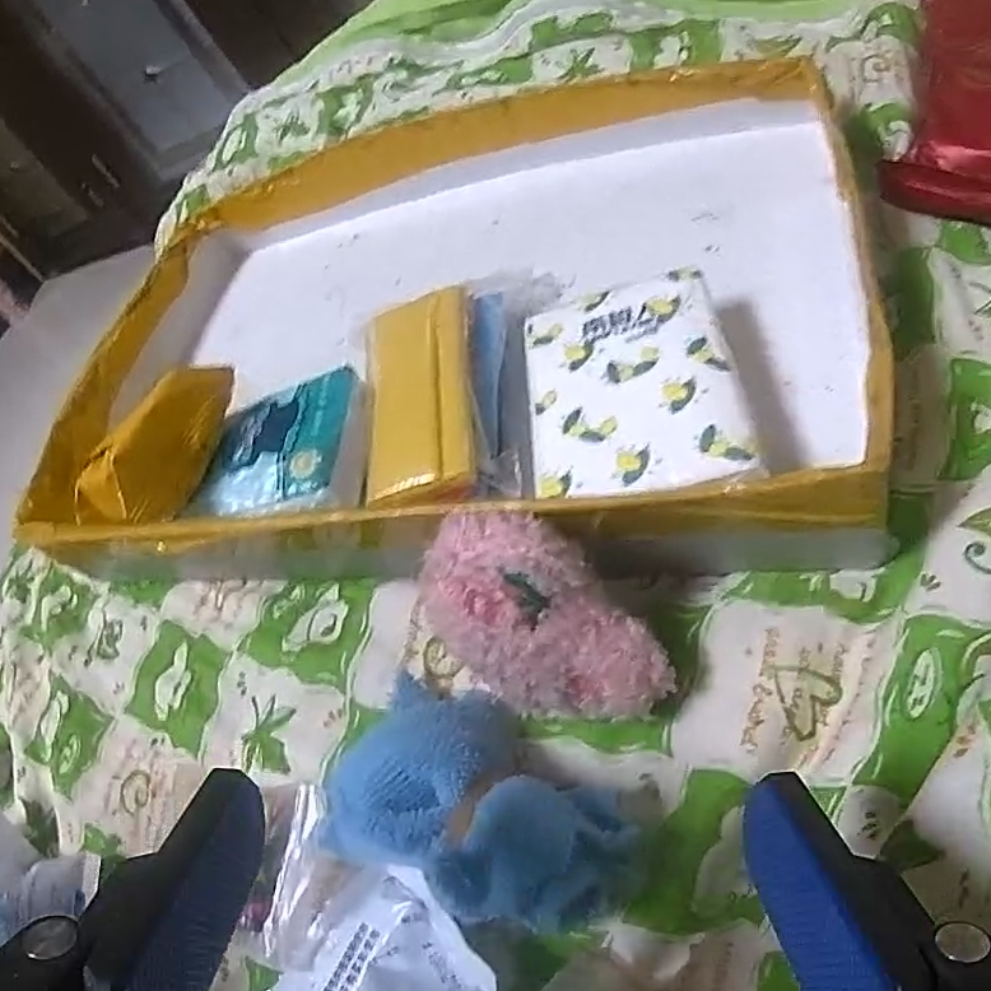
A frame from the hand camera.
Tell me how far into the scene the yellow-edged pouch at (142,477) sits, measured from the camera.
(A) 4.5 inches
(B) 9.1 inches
B
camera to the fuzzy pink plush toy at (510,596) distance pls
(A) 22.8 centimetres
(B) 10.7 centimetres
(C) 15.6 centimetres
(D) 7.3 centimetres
C
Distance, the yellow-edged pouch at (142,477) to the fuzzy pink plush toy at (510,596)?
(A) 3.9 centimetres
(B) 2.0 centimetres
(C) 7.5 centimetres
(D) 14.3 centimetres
D
